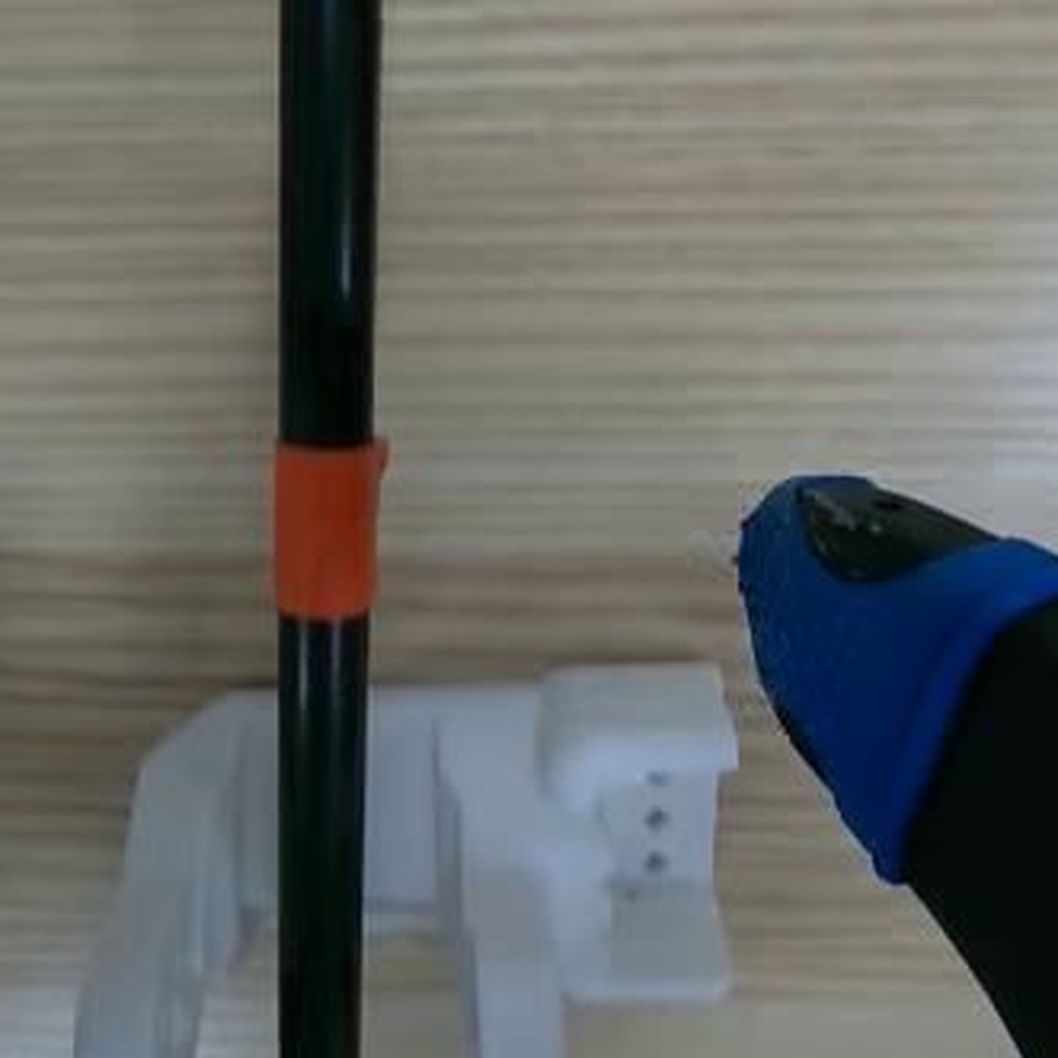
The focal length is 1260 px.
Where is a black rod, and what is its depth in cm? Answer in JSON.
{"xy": [327, 97], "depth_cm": 13.3}
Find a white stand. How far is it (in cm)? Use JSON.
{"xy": [445, 893], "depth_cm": 17.8}
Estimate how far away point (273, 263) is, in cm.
16.9
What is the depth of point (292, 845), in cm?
16.5
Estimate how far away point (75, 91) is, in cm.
16.2
